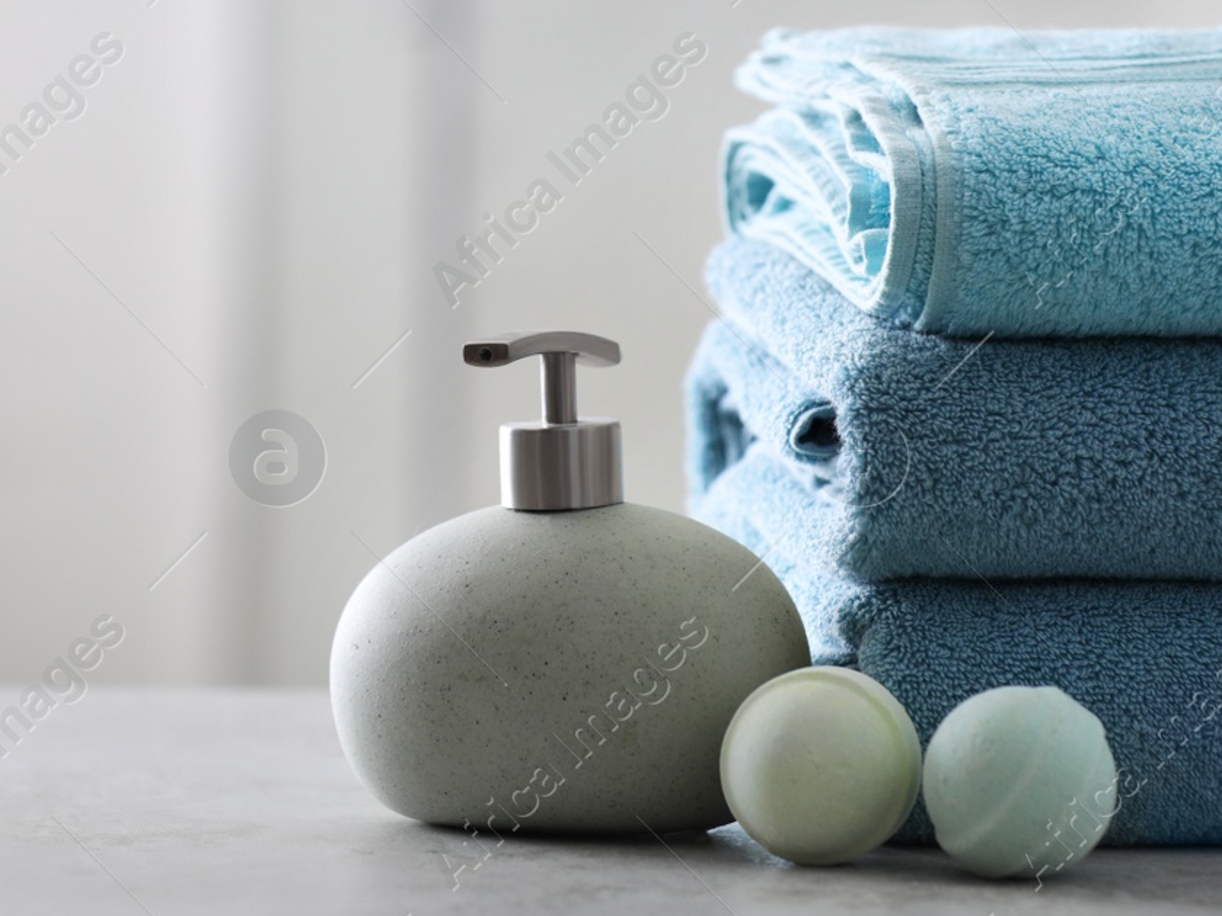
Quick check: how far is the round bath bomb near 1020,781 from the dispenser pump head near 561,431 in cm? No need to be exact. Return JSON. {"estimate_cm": 15}
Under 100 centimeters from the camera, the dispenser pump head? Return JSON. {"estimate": true}
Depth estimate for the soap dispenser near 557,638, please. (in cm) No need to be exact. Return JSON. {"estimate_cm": 65}
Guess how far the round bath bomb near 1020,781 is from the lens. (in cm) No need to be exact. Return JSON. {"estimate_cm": 61}
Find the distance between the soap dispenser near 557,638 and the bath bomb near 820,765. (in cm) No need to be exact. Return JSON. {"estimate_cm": 8}
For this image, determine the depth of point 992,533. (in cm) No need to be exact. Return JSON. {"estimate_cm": 65}
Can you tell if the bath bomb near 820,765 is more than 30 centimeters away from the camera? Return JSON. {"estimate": true}
